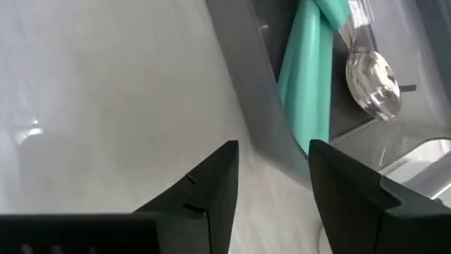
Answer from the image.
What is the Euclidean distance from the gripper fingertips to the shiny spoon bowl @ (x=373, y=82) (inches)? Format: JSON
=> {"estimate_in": 4.6}
